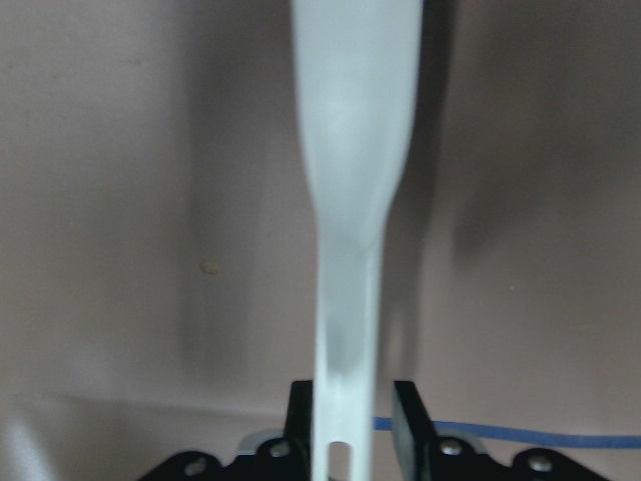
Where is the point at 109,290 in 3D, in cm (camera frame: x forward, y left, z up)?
(24.3, 11.2, -2.5)

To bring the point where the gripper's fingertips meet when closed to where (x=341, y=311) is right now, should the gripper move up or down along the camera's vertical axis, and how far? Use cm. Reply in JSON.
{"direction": "up", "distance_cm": 3.3}

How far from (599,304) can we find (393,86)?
15.9 cm

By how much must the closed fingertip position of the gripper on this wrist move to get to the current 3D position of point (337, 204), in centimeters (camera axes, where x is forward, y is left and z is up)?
(1.3, 0.7, 7.1)

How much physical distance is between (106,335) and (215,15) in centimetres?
17.5

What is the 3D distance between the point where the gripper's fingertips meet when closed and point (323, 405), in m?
0.01

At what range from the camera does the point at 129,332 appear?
25.3cm

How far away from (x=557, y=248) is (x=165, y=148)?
18.9 centimetres

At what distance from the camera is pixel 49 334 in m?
0.26

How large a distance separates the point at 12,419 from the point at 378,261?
0.24m

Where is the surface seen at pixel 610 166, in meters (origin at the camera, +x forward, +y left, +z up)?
(0.205, -0.127, 0.033)

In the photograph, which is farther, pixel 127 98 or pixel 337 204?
pixel 127 98

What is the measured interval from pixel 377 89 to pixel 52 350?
0.23m

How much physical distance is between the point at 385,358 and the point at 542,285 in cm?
8.8

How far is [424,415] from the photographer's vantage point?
13.2 cm

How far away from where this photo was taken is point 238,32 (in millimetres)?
190

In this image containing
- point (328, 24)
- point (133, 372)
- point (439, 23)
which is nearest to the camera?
point (328, 24)

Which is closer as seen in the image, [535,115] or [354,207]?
[354,207]

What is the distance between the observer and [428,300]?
236mm

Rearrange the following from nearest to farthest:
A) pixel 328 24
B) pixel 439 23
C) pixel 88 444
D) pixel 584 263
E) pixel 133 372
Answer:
pixel 328 24, pixel 439 23, pixel 584 263, pixel 133 372, pixel 88 444

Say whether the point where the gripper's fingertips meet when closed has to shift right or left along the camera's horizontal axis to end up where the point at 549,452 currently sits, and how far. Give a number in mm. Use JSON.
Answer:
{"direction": "right", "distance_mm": 40}

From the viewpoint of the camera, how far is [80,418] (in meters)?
0.28

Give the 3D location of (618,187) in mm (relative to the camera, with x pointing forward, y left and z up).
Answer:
(209, -133, 25)

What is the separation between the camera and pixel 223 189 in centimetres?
21.8

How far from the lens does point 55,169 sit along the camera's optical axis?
21.8 centimetres

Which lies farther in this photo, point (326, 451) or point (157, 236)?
point (157, 236)

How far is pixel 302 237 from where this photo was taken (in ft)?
0.74
